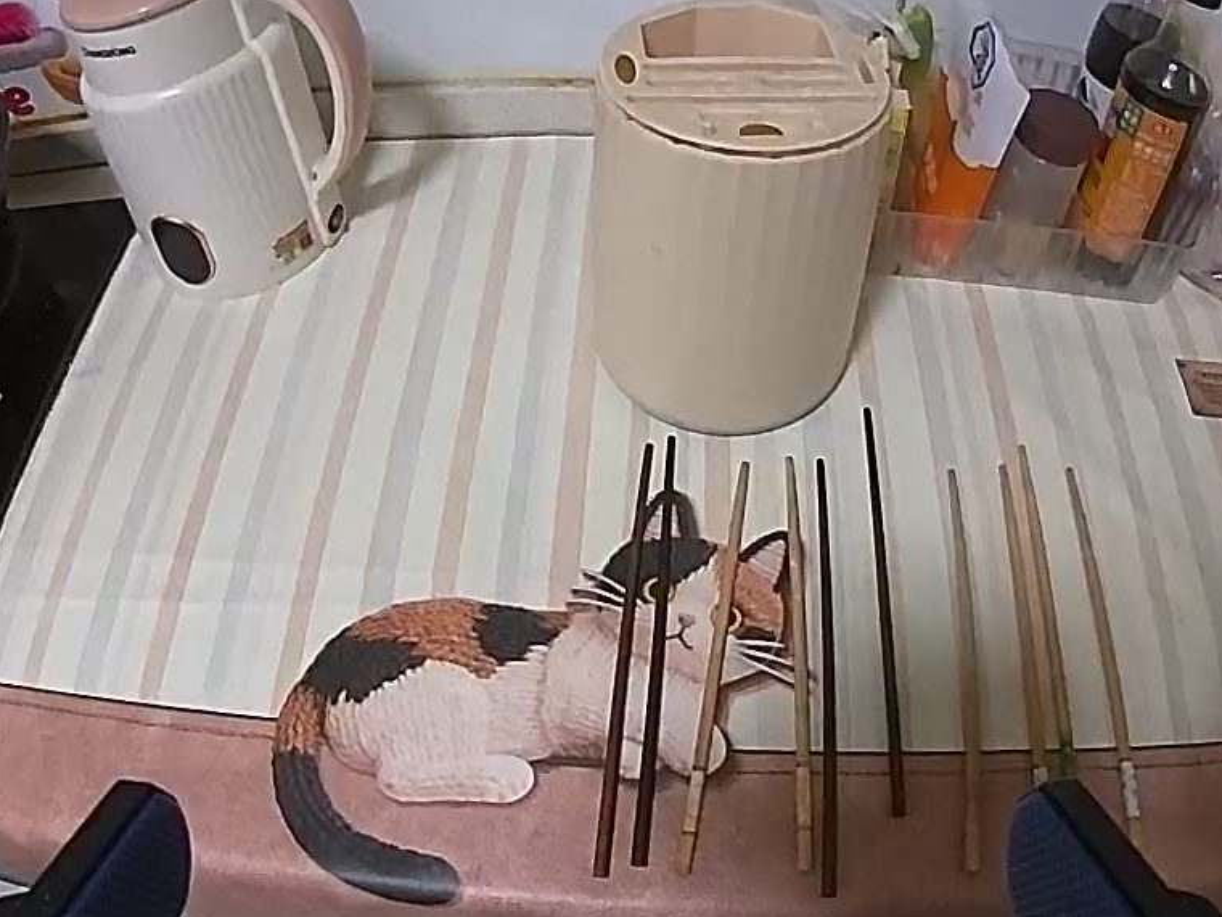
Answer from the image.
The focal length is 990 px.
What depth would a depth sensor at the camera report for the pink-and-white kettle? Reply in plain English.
Approximately 51.4 cm.
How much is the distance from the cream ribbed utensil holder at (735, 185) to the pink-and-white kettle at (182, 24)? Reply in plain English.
Straight line: 35.3 cm.
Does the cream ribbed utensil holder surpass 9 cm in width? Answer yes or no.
yes
